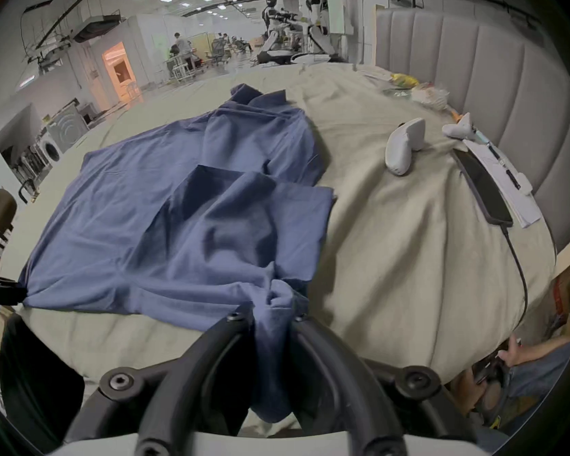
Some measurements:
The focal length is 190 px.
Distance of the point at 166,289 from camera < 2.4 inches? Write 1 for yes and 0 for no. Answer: 0
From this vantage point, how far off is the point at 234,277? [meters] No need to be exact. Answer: about 0.14 meters
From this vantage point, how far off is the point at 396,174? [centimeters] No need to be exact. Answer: about 22 centimeters
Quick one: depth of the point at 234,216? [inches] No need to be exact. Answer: about 7 inches
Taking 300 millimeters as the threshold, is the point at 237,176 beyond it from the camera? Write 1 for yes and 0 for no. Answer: 0
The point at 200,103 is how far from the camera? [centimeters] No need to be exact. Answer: about 44 centimeters
